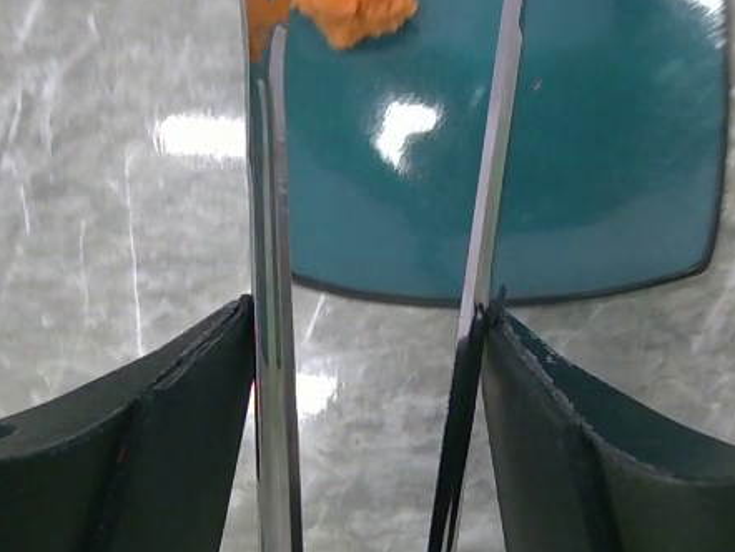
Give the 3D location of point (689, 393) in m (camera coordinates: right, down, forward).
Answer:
(0.135, 0.049, 0.269)

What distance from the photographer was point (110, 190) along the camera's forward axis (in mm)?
284

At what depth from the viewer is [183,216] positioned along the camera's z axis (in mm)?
282

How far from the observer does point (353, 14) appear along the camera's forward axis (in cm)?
23.0

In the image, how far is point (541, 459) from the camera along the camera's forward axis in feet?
0.292

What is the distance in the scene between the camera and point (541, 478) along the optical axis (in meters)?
0.089

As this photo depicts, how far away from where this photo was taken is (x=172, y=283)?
0.935 feet

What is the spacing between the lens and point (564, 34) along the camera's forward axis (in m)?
0.251

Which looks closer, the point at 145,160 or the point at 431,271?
the point at 431,271

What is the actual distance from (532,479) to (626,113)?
19.7 centimetres

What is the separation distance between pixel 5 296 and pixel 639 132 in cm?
27.7

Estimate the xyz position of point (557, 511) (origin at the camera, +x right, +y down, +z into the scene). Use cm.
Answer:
(2.3, 2.9, 8.0)

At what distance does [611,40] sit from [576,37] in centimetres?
1.4

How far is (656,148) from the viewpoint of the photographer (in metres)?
0.247

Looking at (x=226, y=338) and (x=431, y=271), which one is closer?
(x=226, y=338)

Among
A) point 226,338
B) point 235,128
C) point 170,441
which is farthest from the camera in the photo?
point 235,128

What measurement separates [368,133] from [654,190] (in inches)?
4.50

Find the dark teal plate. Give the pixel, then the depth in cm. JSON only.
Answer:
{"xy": [577, 138], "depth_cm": 25.3}
